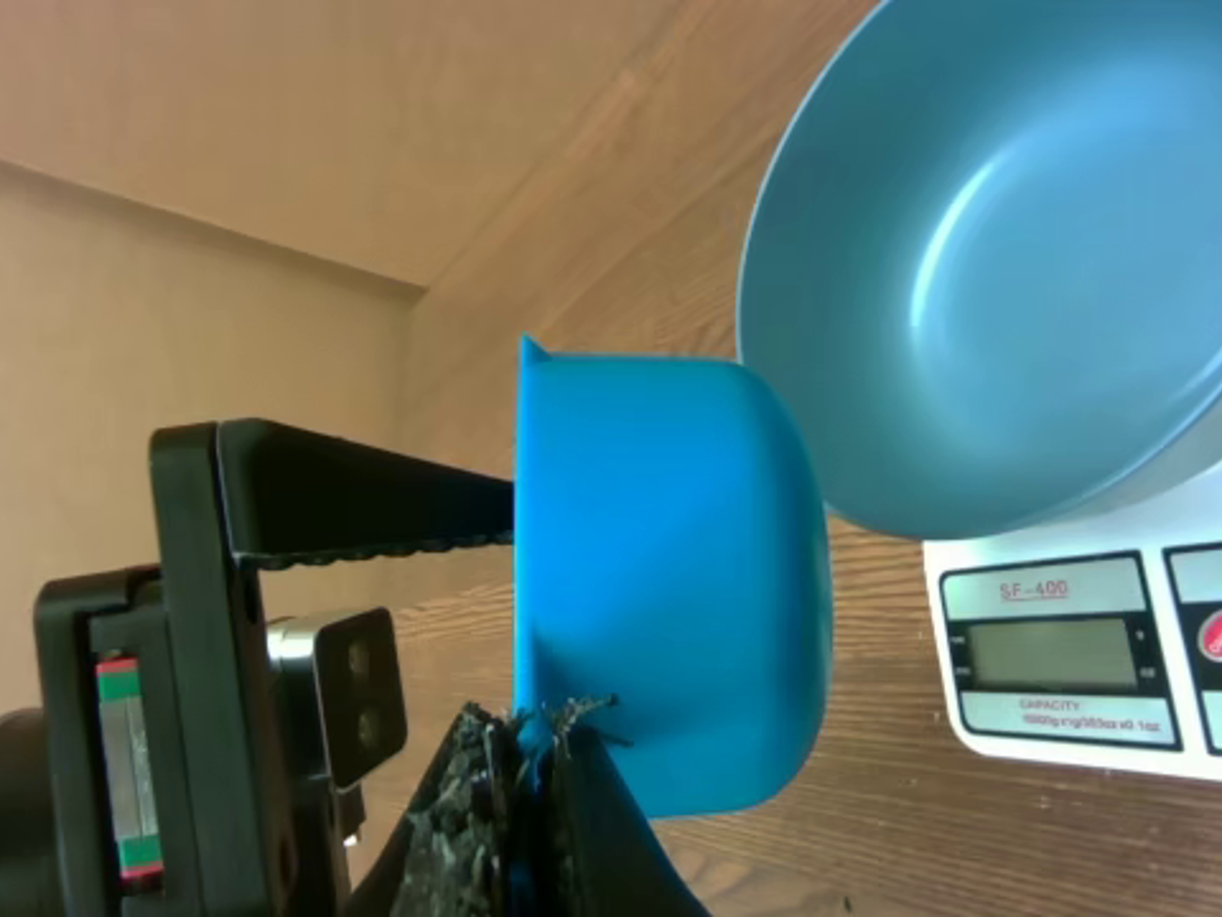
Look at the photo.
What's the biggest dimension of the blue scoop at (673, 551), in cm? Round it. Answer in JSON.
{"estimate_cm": 7}
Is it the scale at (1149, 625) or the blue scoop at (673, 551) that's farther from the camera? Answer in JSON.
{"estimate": "scale"}
